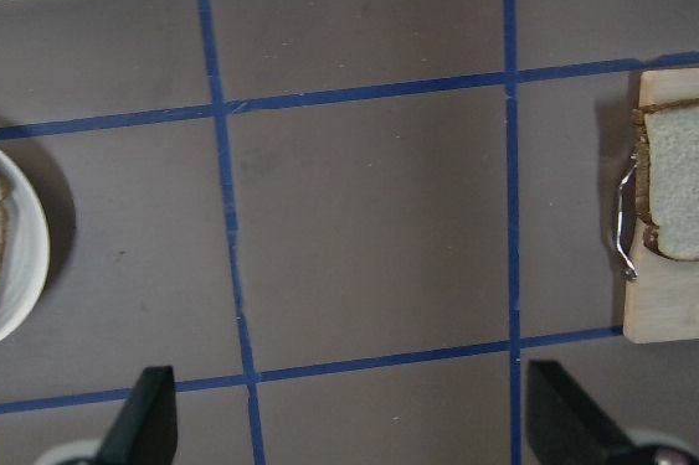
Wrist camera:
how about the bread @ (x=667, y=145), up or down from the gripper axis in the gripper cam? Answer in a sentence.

Aiming the end effector at the bread @ (x=667, y=145) requires, in the camera image, a move up.

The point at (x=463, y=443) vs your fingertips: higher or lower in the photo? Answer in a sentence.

The point at (x=463, y=443) is lower in the photo.

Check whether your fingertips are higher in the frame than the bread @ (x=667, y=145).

No.

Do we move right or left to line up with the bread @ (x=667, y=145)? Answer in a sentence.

To bring the tool in line with the bread @ (x=667, y=145), nudge it right.

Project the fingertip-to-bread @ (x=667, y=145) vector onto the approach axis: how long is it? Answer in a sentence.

To be level with the bread @ (x=667, y=145), the gripper must still advance 0.307 meters.

